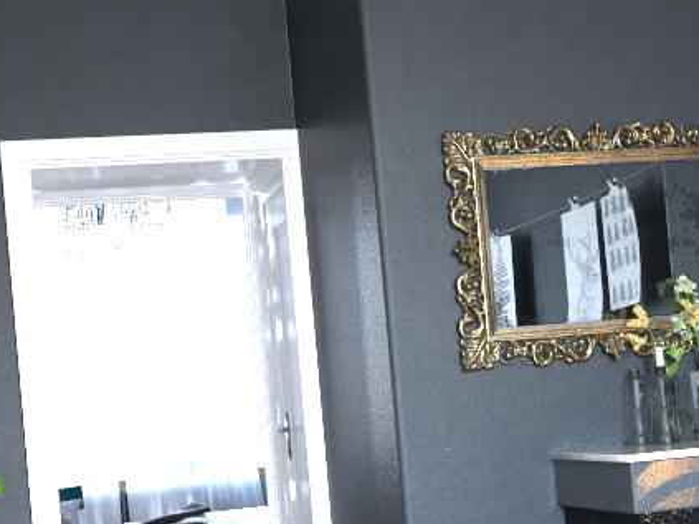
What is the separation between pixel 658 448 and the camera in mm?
4375

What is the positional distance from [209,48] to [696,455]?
2.62m

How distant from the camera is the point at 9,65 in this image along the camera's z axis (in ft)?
18.4

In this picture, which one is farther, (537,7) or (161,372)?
(161,372)

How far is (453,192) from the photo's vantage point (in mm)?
4768

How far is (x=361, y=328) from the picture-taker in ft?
16.4

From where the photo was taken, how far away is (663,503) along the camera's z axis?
4.17m

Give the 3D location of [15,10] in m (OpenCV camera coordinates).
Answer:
(-1.26, -0.94, 5.65)

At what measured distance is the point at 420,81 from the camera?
188 inches

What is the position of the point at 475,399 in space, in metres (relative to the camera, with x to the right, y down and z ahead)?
(0.40, 0.44, 4.70)

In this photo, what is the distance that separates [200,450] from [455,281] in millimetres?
5739

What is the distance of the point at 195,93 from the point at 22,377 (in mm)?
1289

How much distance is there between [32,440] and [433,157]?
189cm

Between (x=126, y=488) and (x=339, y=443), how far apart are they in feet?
16.5

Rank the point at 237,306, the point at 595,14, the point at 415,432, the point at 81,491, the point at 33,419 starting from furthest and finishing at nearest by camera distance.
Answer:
the point at 237,306 > the point at 81,491 > the point at 33,419 > the point at 595,14 > the point at 415,432

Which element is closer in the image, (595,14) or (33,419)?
(595,14)

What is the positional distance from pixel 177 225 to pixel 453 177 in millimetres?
5775

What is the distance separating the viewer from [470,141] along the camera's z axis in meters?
4.78

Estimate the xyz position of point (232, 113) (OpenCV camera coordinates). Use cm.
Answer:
(-46, -57, 580)

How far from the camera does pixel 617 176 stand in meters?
4.89

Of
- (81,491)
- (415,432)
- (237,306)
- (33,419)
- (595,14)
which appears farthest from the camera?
(237,306)

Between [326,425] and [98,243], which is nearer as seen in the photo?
[326,425]

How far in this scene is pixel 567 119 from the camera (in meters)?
4.89
